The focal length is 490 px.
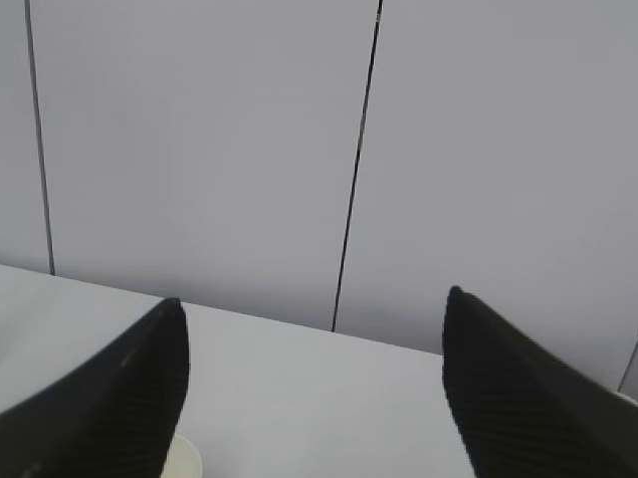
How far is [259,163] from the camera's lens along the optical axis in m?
0.616

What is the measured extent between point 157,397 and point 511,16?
1.760ft

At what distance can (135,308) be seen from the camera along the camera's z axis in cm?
64.6

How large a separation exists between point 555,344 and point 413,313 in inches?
7.33

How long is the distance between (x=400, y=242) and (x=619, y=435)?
22.33 inches

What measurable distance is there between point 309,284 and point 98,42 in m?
0.398

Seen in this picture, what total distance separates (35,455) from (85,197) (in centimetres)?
67.7

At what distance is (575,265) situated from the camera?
60.7cm

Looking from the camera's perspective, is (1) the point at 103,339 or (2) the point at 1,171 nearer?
(1) the point at 103,339

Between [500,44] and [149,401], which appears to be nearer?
[149,401]

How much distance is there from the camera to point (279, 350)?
601mm

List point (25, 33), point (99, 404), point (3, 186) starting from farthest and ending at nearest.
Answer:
point (3, 186) > point (25, 33) > point (99, 404)

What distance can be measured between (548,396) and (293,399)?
48.4 cm

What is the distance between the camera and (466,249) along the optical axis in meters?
0.620

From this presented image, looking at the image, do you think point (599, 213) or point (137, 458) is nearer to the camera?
point (137, 458)

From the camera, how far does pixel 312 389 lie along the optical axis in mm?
551

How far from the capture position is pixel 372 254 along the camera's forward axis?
0.643m

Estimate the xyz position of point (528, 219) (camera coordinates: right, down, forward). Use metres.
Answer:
(0.251, -0.024, 0.592)

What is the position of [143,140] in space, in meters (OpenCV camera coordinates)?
(-0.224, -0.126, 0.628)

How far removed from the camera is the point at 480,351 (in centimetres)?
10.1

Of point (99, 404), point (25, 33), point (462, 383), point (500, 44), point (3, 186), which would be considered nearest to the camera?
point (99, 404)

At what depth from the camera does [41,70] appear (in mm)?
612

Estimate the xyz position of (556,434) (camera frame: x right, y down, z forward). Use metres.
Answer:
(0.036, 0.029, 0.075)
